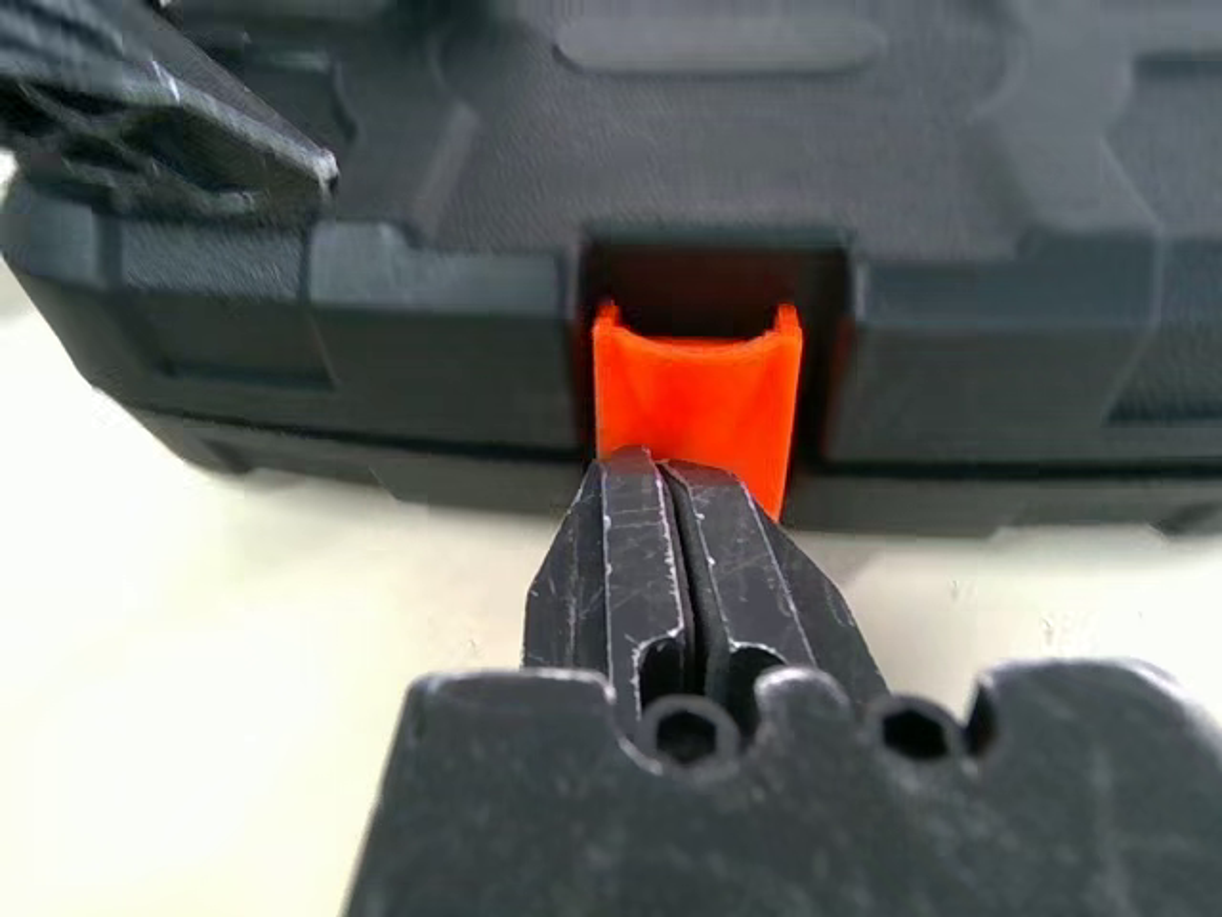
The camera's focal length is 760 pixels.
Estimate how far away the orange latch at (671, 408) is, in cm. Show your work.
Actual span ≈ 2.7 cm
Edge pixels: (595, 408), (792, 410)
Span in pixels = sqrt((792 - 595)^2 + (410 - 408)^2) = 197 px
Depth = focal length * actual span / span in pixels = 760 * 2.7 / 197 = 10.4 cm
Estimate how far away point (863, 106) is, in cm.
11.5
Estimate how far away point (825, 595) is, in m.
0.069
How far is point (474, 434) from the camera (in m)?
0.122
